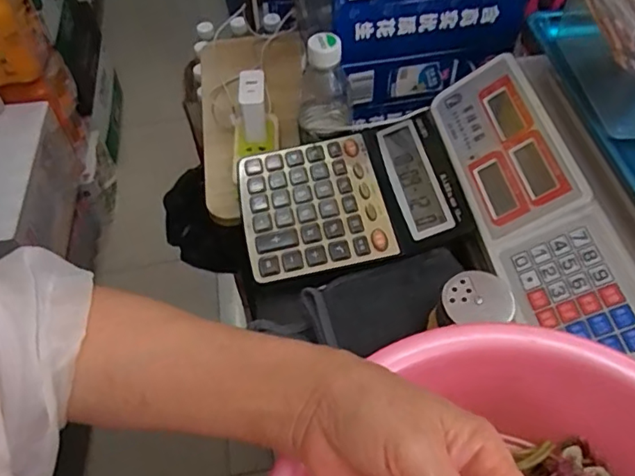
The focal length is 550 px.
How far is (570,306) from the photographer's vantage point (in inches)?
16.06

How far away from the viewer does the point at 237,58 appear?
0.789 m

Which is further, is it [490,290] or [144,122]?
[144,122]

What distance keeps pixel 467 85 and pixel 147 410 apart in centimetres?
42.5

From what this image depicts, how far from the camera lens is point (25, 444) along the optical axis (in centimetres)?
27.9

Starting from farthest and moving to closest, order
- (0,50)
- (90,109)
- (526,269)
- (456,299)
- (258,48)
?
(90,109) → (0,50) → (258,48) → (526,269) → (456,299)

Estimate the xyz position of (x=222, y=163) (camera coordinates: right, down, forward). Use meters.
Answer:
(-0.117, -0.092, 0.682)

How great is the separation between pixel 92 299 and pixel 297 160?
0.952 ft

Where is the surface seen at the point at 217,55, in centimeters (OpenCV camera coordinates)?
(-14.6, -26.6, 80.8)

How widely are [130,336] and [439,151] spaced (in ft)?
1.124

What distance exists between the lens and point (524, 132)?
1.597 ft

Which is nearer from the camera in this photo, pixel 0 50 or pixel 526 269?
pixel 526 269

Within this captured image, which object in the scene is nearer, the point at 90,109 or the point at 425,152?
the point at 425,152

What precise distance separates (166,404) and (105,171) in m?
1.521

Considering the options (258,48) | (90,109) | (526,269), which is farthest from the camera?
(90,109)

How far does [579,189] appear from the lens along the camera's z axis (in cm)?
43.7

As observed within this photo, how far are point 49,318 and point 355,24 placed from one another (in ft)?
1.320

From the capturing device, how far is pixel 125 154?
6.066 feet

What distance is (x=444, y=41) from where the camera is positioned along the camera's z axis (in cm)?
58.5

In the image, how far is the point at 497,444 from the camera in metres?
0.238

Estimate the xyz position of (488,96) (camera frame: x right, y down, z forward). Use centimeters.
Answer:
(16.3, -13.5, 52.9)

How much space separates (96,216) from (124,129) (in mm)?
417

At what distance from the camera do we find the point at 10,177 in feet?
4.078
